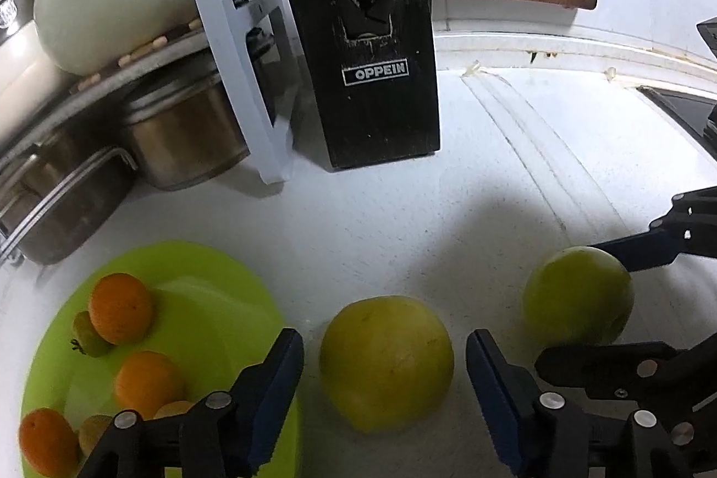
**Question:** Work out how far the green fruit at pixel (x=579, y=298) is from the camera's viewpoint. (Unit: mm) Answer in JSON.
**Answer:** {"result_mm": 108}

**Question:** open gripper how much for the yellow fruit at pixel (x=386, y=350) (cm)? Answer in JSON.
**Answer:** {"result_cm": 4.6}

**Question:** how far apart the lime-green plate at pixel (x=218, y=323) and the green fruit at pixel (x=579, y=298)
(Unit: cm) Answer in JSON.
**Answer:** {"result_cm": 16.2}

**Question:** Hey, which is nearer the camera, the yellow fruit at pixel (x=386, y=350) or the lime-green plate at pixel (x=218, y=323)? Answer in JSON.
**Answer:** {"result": "yellow fruit"}

